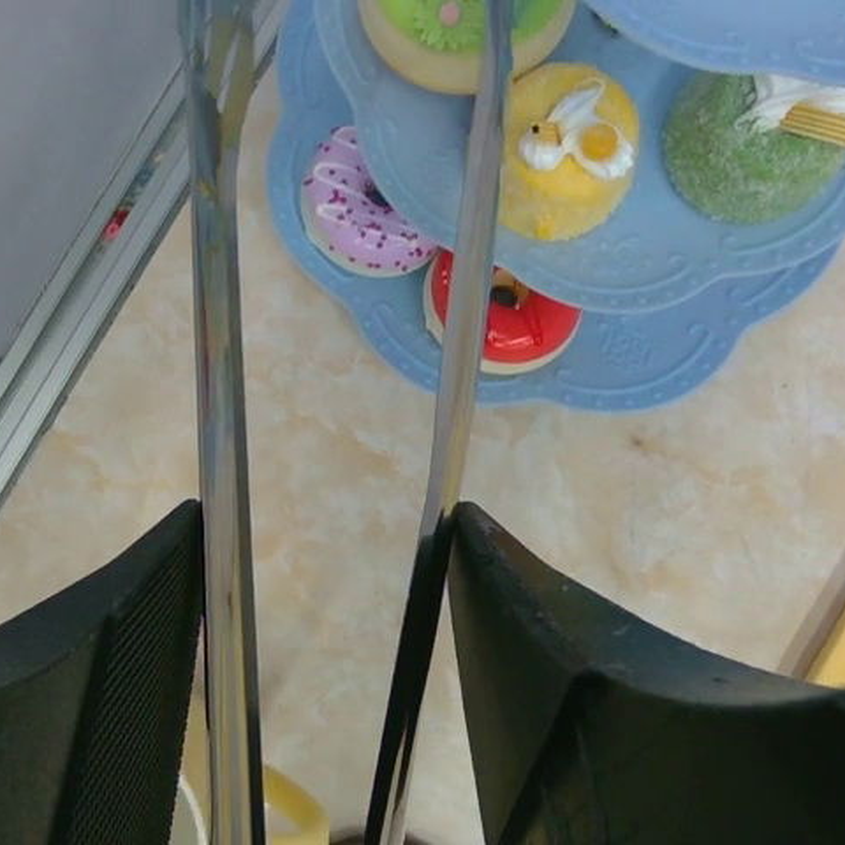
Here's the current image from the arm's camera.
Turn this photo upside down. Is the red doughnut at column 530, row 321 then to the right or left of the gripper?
left
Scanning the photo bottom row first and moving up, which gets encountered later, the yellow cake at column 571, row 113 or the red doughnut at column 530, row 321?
the yellow cake
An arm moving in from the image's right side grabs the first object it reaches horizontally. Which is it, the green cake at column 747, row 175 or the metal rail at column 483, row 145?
the green cake
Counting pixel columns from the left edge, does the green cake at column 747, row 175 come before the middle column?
no
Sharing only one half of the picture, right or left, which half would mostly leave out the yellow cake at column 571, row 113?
left
